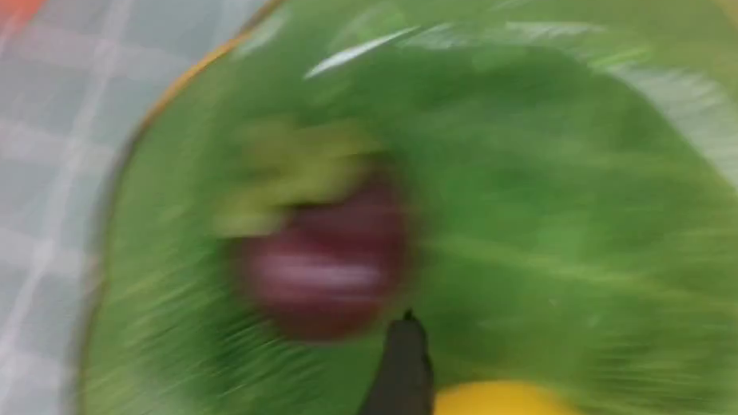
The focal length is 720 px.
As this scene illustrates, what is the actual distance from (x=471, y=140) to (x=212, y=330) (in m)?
0.12

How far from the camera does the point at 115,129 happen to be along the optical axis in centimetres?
29.4

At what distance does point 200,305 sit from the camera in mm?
272

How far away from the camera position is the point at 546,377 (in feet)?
0.85

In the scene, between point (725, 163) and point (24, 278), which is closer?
point (725, 163)

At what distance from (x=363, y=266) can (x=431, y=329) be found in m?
0.04

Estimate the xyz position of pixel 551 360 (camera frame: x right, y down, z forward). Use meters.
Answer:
(0.064, 0.054, 0.259)

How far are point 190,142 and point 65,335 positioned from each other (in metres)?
0.10

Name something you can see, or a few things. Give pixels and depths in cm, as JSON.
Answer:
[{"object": "mangosteen", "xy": [323, 265], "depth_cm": 24.0}, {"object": "plate", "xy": [620, 137], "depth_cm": 25.2}]

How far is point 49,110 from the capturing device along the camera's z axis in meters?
0.30

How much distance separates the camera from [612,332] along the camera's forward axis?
255mm

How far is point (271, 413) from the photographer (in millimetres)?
271

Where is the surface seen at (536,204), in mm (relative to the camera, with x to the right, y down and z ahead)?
(60, -1, 264)

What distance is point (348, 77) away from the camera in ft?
0.86

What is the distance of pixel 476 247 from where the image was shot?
0.873 ft

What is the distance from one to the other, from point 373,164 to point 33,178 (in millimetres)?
147
